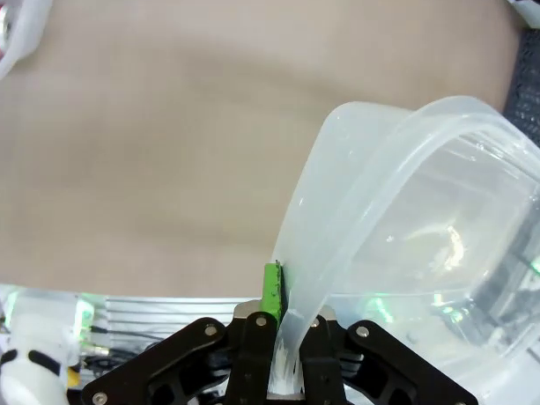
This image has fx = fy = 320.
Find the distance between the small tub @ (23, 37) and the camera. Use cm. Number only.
22
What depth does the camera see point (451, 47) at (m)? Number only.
0.41
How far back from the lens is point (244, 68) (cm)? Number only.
34
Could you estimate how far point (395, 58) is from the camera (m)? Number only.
0.41
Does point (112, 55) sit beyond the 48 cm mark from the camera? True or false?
false
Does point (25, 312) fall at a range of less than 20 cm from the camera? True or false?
false
